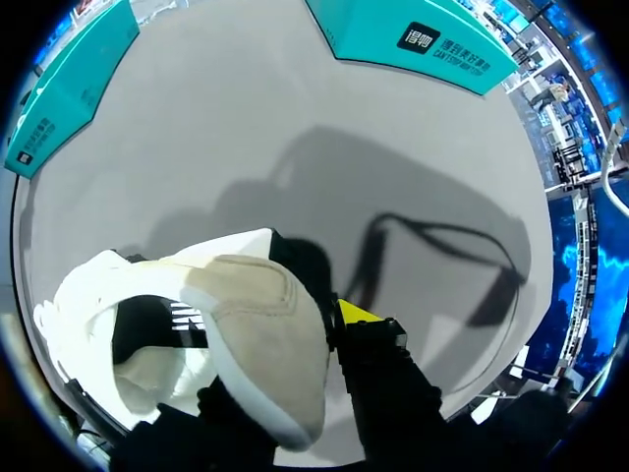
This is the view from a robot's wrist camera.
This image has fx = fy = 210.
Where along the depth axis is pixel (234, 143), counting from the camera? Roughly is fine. 186 millimeters
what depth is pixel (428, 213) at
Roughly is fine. 216 millimeters
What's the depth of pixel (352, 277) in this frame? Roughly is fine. 192 millimeters
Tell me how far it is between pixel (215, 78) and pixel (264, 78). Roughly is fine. 66 millimeters
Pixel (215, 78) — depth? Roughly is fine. 190 millimeters
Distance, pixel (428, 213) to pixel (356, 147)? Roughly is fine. 111 millimeters
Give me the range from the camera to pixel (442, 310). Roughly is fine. 206 millimeters
